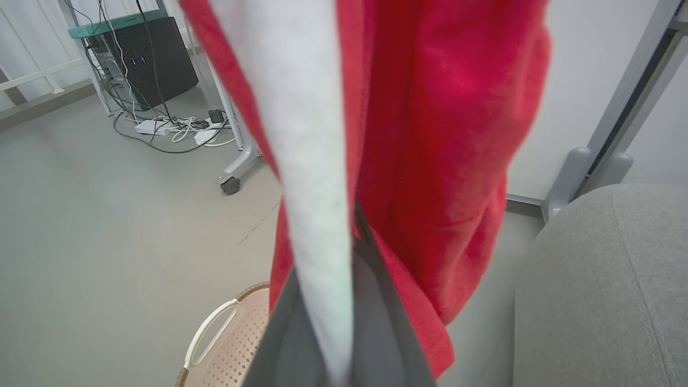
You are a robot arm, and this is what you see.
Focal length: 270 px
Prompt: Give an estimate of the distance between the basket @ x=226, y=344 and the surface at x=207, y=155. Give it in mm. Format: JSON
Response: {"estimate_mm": 902}

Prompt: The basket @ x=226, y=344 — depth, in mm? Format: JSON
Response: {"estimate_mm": 424}

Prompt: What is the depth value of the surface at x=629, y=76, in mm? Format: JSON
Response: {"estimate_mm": 439}

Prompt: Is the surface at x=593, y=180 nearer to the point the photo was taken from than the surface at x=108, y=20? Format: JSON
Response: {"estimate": true}

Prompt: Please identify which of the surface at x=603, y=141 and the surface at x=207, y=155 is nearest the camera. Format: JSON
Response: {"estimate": "surface at x=603, y=141"}

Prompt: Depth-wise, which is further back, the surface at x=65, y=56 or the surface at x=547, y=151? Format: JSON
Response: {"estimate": "surface at x=65, y=56"}

